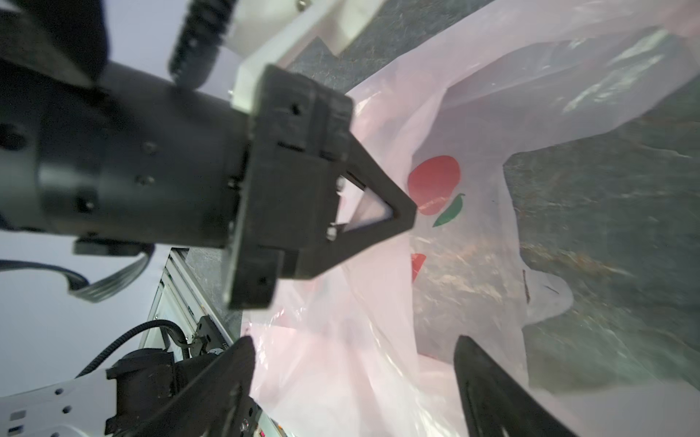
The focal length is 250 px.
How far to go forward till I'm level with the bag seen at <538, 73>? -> 7.0 inches
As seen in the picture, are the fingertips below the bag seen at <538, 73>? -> yes
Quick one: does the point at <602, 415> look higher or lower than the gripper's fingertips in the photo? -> lower
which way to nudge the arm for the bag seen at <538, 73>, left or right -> right
